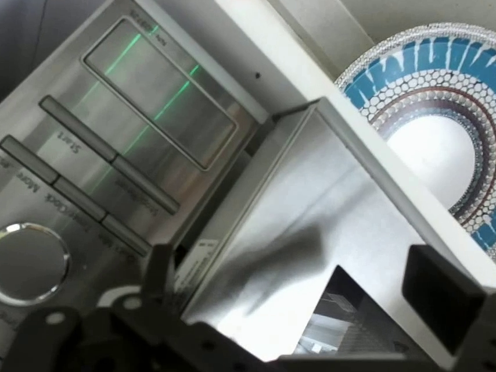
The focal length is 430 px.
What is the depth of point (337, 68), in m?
0.72
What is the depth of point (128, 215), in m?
0.17
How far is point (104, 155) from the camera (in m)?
0.17
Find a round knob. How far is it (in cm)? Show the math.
Pixel: (25, 259)
Edge pixels: (10, 304), (37, 224)
Size in the image = √((37 - 10)² + (304 - 224)²) = 84 px
Actual size ≈ 2.8 cm
Distance from the camera = focal length · actual size / size in the image = 430 · 2.8 / 84 = 14.3 cm
